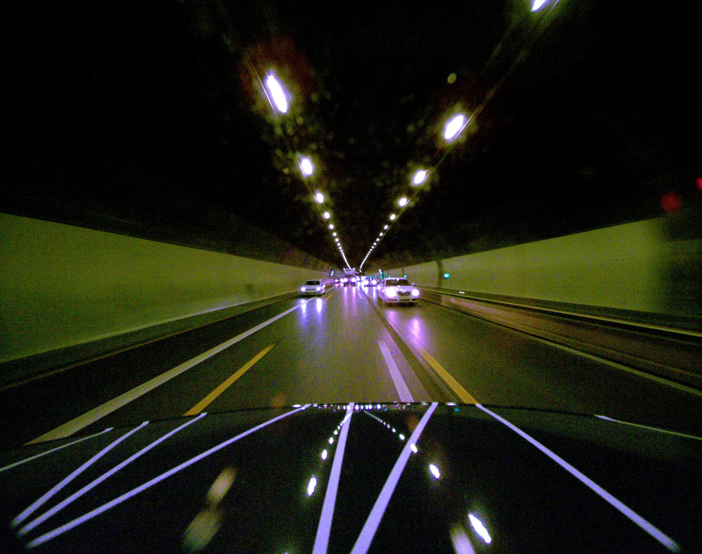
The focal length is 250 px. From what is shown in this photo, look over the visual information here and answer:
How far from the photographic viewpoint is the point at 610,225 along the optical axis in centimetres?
889

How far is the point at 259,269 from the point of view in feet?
61.2

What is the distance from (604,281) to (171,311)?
54.8ft

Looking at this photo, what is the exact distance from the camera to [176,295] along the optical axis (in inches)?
393

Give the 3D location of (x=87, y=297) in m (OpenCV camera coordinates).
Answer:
(-7.15, 0.47, 6.64)

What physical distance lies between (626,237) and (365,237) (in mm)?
33713

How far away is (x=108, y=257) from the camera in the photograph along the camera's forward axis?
7.17 meters

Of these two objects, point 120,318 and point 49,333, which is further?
point 120,318

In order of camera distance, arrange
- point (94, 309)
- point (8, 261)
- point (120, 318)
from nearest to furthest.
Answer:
point (8, 261) < point (94, 309) < point (120, 318)

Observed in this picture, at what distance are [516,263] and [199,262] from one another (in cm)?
1700

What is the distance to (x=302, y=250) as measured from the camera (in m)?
28.2

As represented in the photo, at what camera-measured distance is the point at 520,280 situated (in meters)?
14.1

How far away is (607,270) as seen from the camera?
30.5 feet

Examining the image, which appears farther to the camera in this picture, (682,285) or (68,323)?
(682,285)

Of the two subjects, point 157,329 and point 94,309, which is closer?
point 94,309

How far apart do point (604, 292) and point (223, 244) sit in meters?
16.8

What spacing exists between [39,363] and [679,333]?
1474 cm

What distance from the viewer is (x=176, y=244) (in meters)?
9.64

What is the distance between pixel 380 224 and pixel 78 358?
1081 inches

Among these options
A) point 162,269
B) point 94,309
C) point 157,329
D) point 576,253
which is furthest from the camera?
point 576,253

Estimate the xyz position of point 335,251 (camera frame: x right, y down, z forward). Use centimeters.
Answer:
(-338, -575, 5082)

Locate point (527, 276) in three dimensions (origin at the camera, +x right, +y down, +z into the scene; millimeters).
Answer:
(9653, -166, 13593)

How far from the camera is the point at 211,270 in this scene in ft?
40.8
